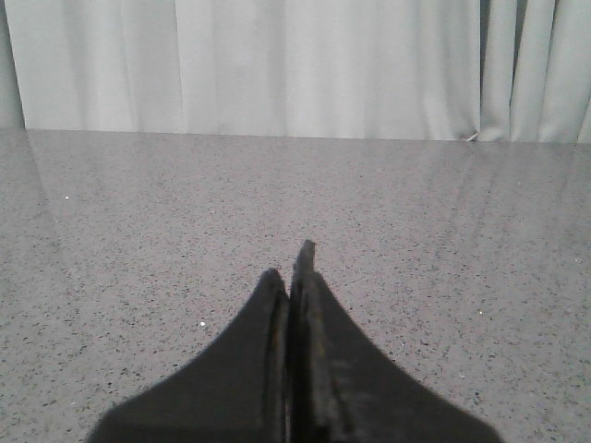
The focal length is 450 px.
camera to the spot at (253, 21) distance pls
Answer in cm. around 74.0 cm
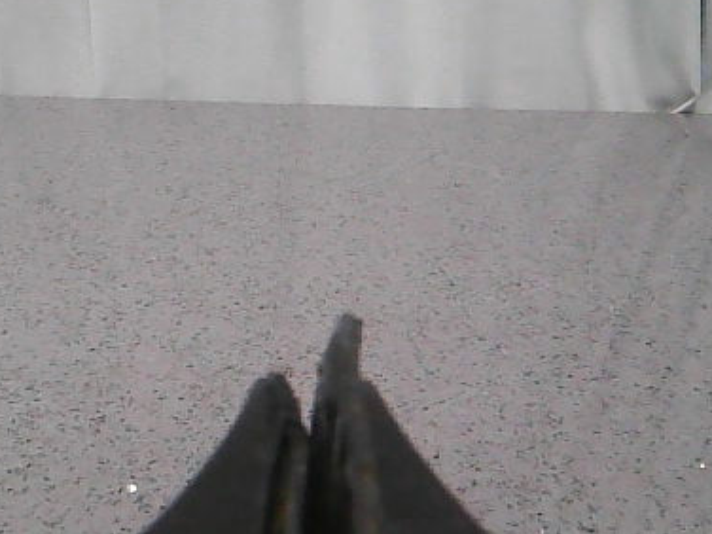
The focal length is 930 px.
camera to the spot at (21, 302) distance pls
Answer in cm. around 48.8 cm
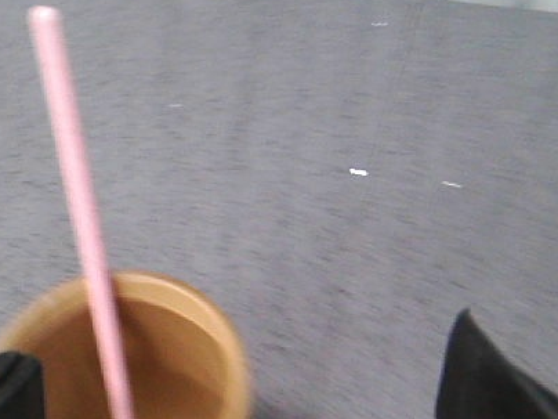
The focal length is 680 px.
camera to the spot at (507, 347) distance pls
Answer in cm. around 36.8 cm
